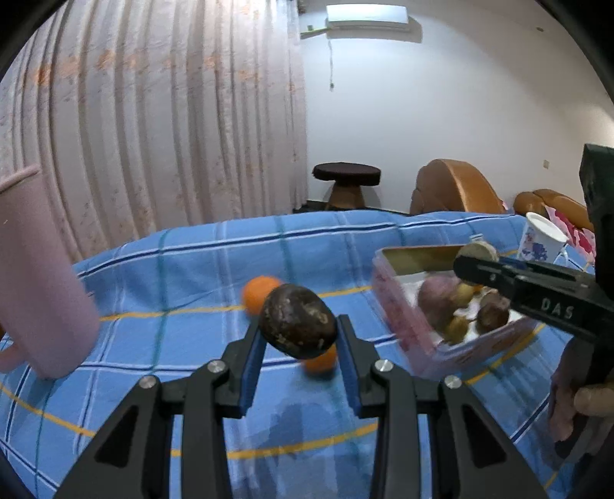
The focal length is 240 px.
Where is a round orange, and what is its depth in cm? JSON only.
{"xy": [256, 290], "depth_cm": 22.7}
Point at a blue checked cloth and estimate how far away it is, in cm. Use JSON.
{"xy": [167, 291], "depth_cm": 24.5}
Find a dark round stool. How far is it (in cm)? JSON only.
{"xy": [348, 175], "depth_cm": 179.4}
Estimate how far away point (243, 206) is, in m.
1.489
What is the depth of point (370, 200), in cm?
240.4
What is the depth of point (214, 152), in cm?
108.2
